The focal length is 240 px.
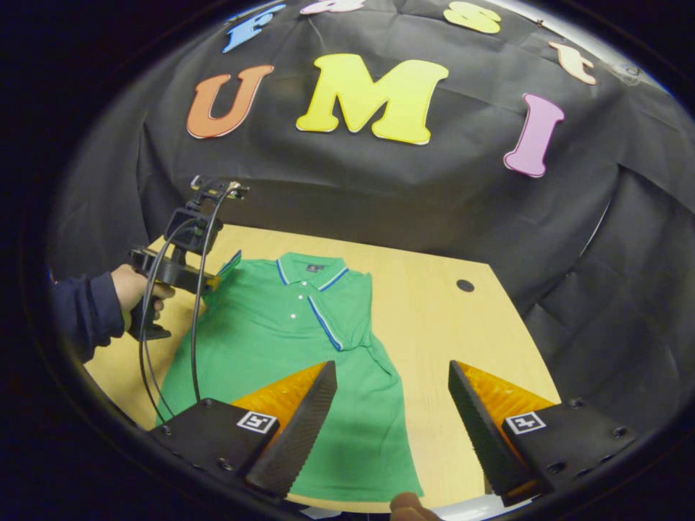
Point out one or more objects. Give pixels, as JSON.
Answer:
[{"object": "black cable", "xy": [142, 363]}]

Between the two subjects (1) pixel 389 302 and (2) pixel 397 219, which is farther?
(2) pixel 397 219

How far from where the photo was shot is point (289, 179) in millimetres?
614

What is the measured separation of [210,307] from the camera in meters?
0.410

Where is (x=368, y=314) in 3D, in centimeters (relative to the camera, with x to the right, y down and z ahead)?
(4.0, 12.2, 45.2)

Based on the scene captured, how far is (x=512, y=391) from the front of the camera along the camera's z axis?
0.251 ft

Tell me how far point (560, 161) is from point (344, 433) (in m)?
0.893

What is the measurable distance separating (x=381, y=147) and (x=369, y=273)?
37.4 centimetres

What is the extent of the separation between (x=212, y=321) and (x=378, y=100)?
0.679 meters

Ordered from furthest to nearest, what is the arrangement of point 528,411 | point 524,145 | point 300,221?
point 300,221 > point 524,145 > point 528,411

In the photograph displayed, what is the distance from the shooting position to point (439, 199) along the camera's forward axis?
1.919 ft

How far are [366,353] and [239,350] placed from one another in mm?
222

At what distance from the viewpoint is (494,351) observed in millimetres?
372

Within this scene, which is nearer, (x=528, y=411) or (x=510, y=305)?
(x=528, y=411)

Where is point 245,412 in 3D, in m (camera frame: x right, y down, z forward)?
(-0.049, 0.071, 0.071)

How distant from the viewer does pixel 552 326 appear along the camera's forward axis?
614 mm

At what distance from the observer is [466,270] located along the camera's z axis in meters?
0.651

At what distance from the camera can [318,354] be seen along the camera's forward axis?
0.359 m
